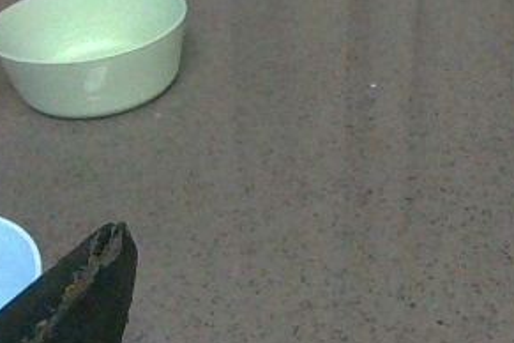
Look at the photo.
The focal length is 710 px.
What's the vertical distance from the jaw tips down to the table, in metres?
0.155 m
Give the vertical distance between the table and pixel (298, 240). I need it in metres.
0.000 m
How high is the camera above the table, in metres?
0.225 m
